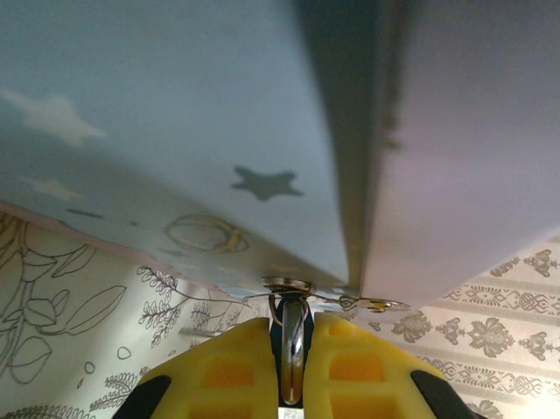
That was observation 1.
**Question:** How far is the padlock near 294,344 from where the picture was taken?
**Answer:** 3.0 inches

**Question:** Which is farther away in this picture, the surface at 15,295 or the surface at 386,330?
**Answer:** the surface at 386,330

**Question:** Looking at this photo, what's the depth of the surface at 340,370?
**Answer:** 2.8 inches

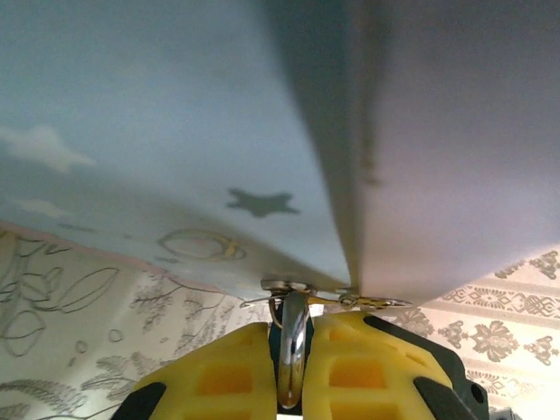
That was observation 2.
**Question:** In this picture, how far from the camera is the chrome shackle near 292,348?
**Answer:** 2.9 inches

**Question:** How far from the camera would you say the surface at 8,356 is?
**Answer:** 2.9 inches

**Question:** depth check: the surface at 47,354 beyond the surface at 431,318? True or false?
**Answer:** false

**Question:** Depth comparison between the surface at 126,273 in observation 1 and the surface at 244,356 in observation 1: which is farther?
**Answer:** the surface at 126,273 in observation 1

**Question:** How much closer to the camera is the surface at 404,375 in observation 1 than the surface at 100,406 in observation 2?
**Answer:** 1.6 inches

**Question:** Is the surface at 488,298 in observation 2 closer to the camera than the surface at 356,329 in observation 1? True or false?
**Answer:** false

